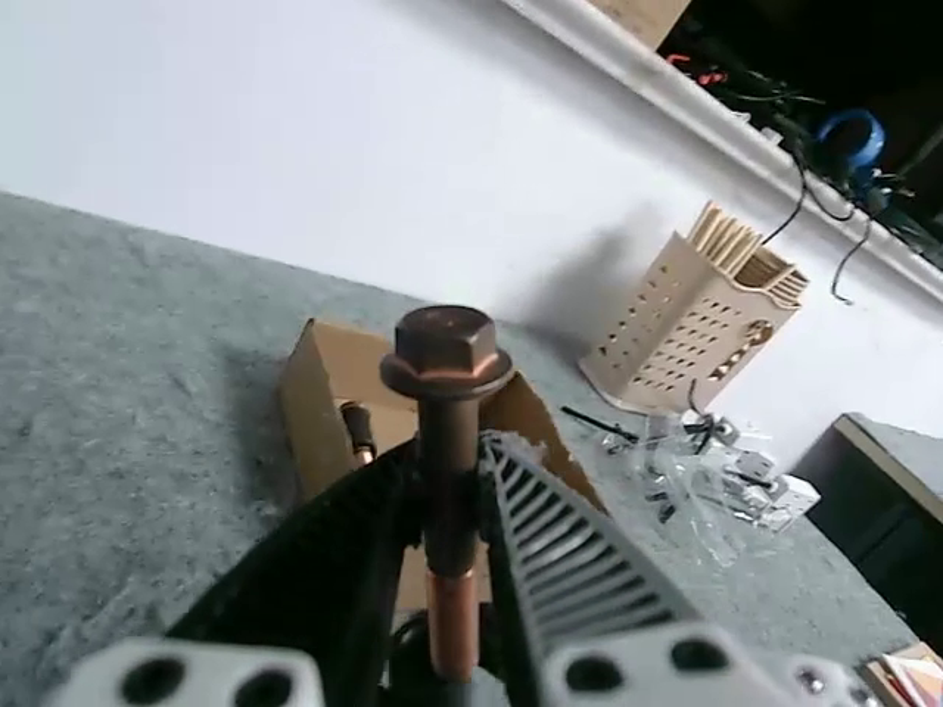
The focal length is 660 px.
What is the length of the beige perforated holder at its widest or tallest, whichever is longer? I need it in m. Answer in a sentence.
That's around 0.193 m.
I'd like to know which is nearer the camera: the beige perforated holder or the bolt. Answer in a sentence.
The bolt is closer to the camera.
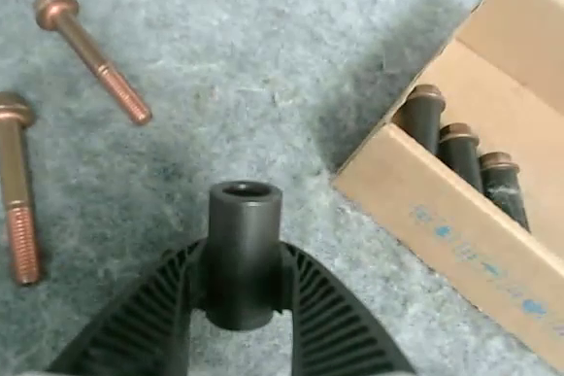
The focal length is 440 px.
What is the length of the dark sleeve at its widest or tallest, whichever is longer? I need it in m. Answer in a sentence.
That's around 0.040 m.
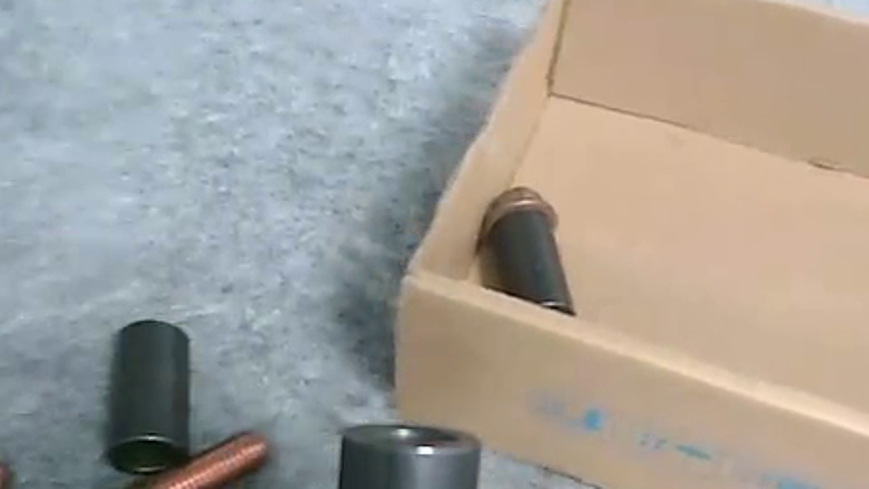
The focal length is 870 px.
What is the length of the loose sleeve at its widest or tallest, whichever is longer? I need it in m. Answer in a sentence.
That's around 0.037 m.
